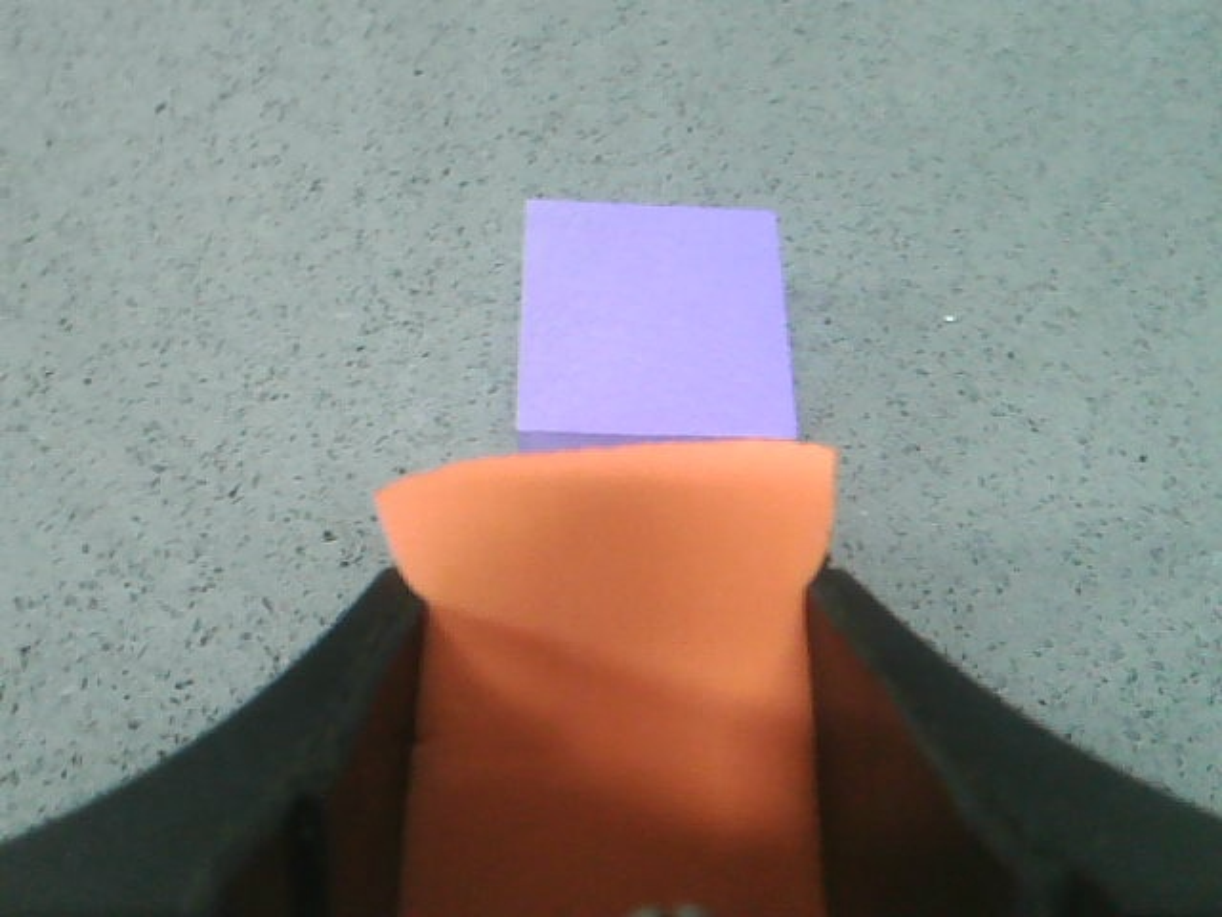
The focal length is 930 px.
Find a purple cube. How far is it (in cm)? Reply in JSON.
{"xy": [655, 335], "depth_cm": 20.8}
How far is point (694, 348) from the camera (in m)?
0.207
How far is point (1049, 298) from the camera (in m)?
0.296
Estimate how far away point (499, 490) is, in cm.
11.1
